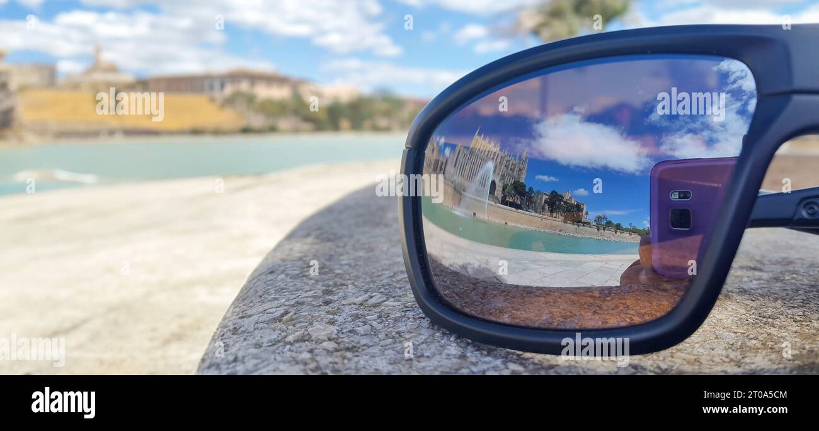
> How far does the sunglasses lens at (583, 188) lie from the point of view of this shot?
9.0cm
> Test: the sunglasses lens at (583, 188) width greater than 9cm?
nope
